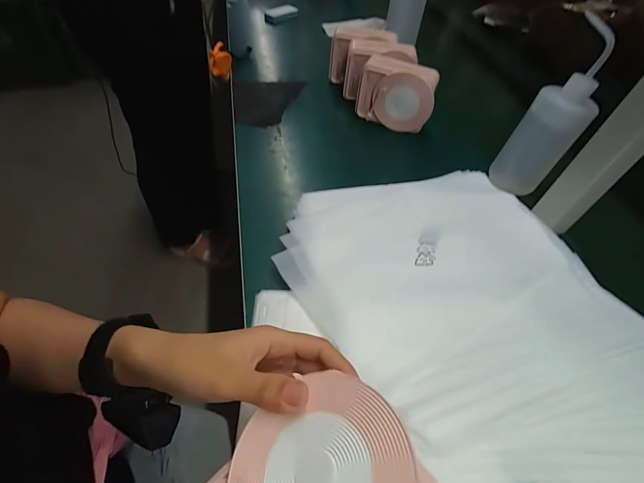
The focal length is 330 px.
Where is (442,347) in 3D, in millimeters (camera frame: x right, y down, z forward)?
(117, 103, 325)

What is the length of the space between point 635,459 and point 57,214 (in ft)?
7.188

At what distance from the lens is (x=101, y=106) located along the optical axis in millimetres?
1674

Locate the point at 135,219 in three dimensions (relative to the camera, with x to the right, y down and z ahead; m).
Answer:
(-1.020, -0.120, 1.837)

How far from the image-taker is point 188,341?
9.39 inches

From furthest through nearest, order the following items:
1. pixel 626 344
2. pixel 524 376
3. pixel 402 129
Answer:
pixel 402 129 > pixel 626 344 > pixel 524 376

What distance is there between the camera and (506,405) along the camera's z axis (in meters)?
0.274

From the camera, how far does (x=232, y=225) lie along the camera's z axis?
1.228m

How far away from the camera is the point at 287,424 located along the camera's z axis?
7.61 inches

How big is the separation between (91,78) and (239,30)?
117.3cm

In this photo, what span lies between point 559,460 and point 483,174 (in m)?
0.400

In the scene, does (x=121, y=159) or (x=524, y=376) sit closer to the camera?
(x=524, y=376)

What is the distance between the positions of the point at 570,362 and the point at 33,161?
219.8 centimetres

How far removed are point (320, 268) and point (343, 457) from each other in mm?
232

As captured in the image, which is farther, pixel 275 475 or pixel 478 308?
pixel 478 308

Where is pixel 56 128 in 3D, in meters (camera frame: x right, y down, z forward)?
(-1.329, -0.565, 1.676)

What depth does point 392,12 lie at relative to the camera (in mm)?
762

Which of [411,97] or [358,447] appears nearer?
[358,447]

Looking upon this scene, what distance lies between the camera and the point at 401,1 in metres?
0.713

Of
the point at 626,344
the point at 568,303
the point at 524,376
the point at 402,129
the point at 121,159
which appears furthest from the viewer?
the point at 121,159

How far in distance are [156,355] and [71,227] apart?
1.942m

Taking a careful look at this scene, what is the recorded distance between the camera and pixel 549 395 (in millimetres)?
281

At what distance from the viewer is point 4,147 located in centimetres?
160.5
